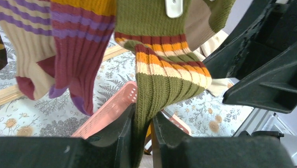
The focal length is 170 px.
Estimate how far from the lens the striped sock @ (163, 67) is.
12.2 cm
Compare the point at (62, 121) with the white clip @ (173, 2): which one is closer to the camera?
the white clip @ (173, 2)
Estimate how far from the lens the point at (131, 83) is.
43.6 cm
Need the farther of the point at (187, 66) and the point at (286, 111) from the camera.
the point at (286, 111)
